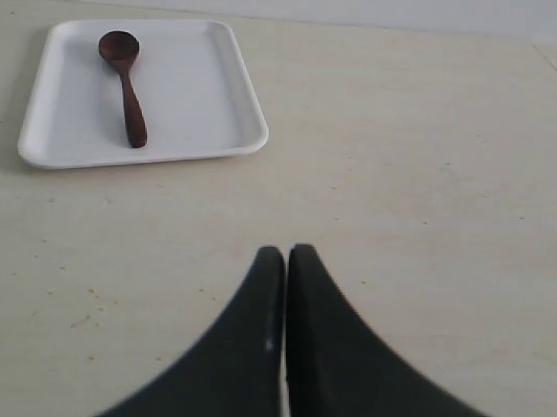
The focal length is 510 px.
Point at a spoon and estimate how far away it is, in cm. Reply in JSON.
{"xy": [119, 47], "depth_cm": 52.9}
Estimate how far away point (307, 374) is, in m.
0.072
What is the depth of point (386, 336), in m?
0.307
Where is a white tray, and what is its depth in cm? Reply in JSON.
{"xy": [193, 88], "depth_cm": 50.7}
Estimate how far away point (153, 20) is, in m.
0.599
